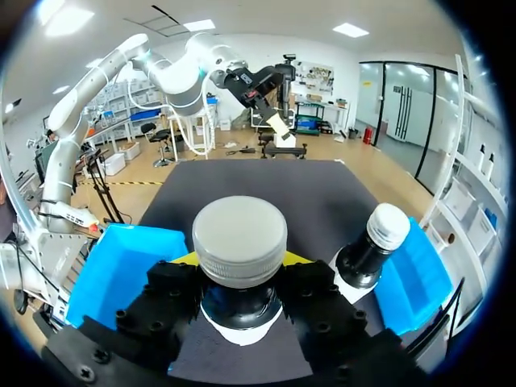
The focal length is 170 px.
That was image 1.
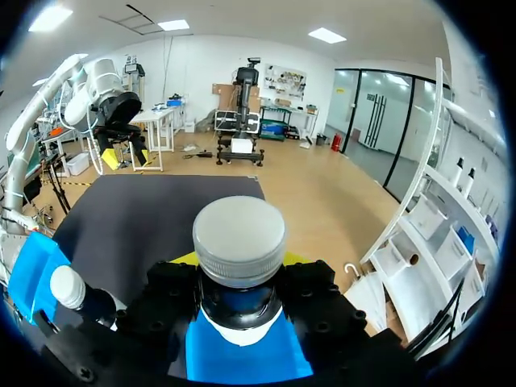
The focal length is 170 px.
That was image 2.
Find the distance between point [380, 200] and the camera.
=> 212 centimeters
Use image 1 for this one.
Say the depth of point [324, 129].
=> 373 centimeters
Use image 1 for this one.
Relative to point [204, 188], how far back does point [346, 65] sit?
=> 258 centimeters
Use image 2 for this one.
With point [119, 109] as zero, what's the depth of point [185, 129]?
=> 336 centimeters
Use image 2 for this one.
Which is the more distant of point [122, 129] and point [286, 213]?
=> point [286, 213]
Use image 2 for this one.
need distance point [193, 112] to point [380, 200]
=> 423 centimeters
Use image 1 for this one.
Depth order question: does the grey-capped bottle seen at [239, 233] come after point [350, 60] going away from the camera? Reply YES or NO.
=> NO
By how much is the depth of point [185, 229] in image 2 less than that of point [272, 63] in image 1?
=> 281 centimeters
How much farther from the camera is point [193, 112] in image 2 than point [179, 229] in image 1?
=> 328 centimeters
